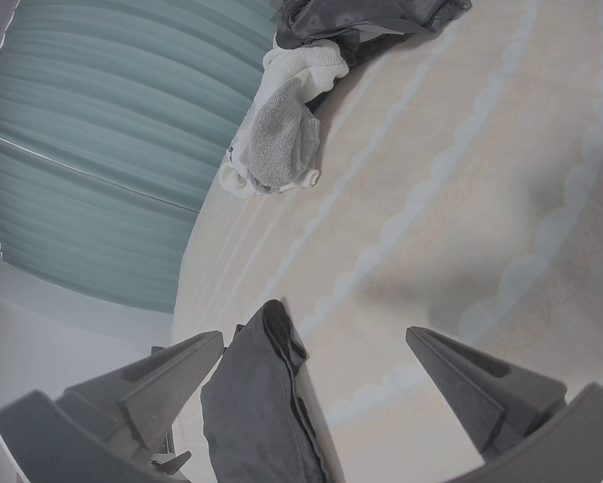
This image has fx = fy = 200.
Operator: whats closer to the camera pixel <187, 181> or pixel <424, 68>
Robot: Pixel <424, 68>
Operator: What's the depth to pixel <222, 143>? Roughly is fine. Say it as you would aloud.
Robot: One hundred thirty-two centimetres
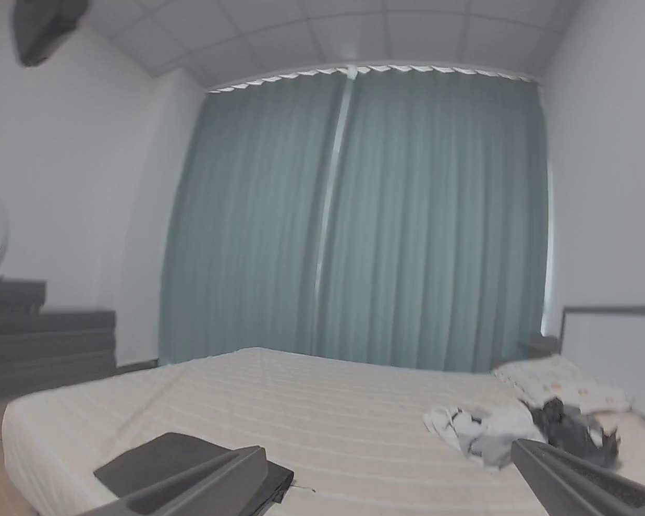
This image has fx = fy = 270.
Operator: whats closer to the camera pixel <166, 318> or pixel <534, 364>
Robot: Pixel <534, 364>
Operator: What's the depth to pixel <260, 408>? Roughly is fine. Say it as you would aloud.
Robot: Seventy-one centimetres
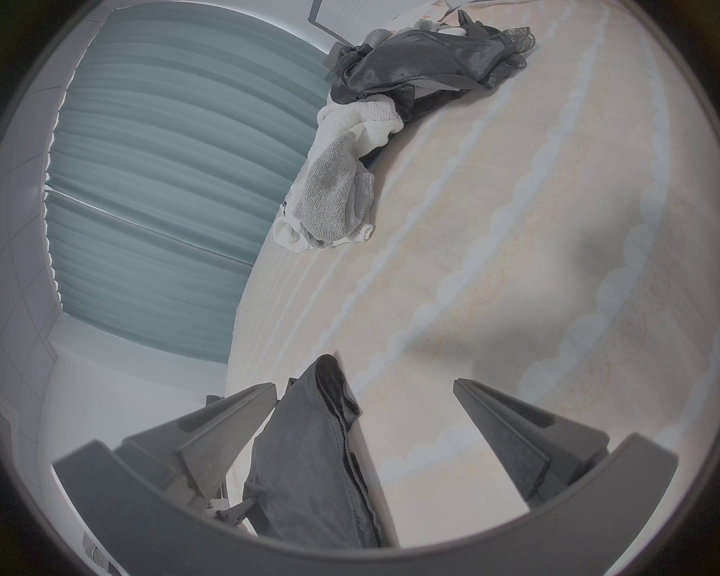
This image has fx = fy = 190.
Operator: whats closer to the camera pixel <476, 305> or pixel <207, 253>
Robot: Pixel <476, 305>
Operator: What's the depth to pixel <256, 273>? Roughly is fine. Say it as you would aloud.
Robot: Ninety-seven centimetres
